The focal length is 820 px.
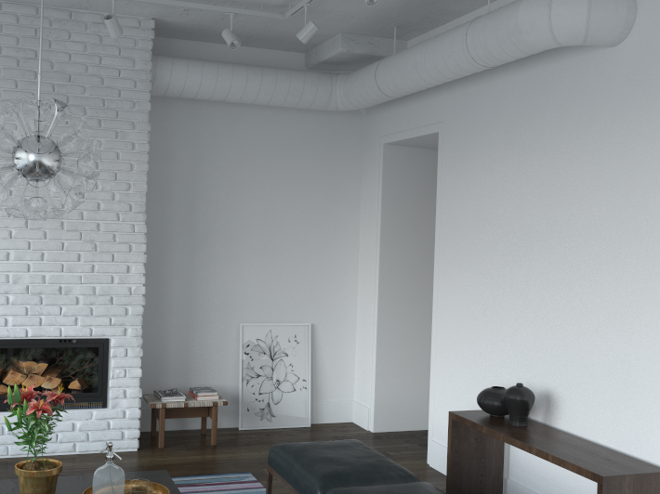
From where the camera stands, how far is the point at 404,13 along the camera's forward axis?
5.78m

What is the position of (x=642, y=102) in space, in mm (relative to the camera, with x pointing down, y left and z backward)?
(-720, -1555, -4178)

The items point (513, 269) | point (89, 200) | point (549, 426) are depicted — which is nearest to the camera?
point (549, 426)

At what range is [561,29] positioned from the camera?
4.27 metres

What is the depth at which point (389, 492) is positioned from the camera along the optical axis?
383 centimetres

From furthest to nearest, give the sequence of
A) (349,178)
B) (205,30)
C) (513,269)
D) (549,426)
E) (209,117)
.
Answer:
(349,178)
(209,117)
(205,30)
(513,269)
(549,426)

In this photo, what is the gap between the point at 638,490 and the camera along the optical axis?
3829 mm

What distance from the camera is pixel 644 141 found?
4.16 m

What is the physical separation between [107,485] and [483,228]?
299 centimetres

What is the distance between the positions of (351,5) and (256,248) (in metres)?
2.30

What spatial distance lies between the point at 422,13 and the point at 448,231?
1.54m

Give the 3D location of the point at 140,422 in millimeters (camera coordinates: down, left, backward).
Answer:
(1426, 1540, -6657)

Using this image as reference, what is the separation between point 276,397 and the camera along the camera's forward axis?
7014mm

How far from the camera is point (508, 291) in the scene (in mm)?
5216

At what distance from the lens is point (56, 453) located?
587 centimetres

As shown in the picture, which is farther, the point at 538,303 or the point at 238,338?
the point at 238,338

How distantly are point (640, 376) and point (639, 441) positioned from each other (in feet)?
1.05

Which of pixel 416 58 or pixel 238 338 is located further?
pixel 238 338

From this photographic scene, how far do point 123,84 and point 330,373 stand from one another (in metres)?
3.06

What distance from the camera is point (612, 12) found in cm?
420

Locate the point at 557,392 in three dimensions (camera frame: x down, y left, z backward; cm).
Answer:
(82, -128, -474)

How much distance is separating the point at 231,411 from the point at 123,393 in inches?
47.0

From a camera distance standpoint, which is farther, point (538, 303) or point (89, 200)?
point (89, 200)
